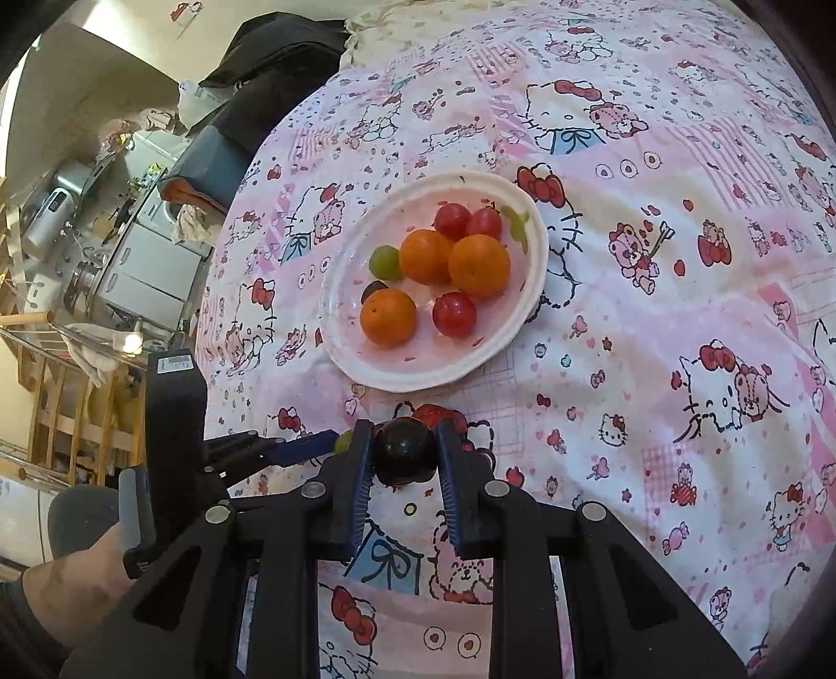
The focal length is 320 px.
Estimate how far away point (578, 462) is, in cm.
14.7
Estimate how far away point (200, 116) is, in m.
0.75
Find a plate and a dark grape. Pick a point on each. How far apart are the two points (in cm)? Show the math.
Plate: at (345, 361), depth ≈ 24.7 cm
Dark grape: at (402, 450), depth ≈ 10.9 cm
Offset across the image ≈ 5.2 cm
Depth offset = 24.7 - 10.9 = 13.8 cm
Distance = sqrt(offset across the image^2 + depth offset^2) = sqrt(5.2^2 + 13.8^2) = 14.7 cm
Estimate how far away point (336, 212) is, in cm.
33.9
